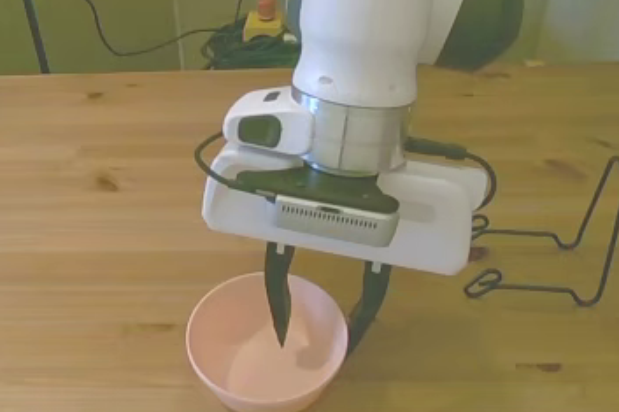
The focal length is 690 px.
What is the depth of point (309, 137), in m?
0.469
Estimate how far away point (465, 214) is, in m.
0.481
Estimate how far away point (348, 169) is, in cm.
47.8
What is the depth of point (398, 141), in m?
0.471
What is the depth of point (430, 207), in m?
0.489
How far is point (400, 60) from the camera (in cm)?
45.0
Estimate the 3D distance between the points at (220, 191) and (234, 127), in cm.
5.9
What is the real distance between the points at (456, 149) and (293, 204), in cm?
12.2
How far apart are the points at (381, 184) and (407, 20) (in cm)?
12.1
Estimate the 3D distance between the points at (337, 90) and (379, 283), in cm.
16.2
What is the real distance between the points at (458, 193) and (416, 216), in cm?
3.4
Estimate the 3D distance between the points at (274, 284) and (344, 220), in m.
0.084
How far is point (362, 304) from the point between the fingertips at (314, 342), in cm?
6.1
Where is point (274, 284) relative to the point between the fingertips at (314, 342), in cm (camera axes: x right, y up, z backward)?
-3.3, 5.1, 1.9
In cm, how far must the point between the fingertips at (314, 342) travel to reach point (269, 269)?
7.8
